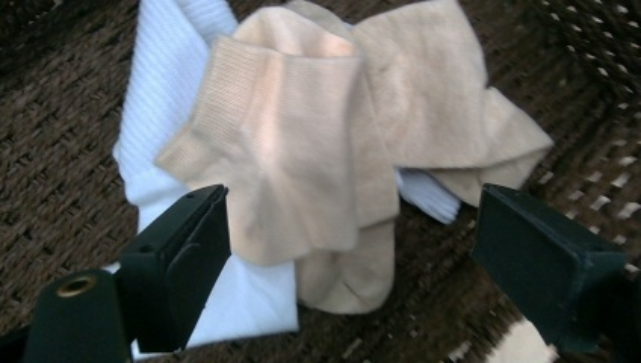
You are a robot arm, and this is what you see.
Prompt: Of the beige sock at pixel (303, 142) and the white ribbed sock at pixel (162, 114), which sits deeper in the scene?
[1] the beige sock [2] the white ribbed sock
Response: [2] the white ribbed sock

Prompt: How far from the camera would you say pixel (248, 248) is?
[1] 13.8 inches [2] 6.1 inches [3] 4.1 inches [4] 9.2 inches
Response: [2] 6.1 inches

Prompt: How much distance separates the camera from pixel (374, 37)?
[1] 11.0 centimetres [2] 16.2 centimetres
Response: [2] 16.2 centimetres

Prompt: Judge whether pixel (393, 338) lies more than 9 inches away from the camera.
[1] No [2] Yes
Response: [1] No

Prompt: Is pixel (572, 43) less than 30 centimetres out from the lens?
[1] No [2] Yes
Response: [2] Yes

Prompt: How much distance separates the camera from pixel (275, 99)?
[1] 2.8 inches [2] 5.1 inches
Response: [2] 5.1 inches

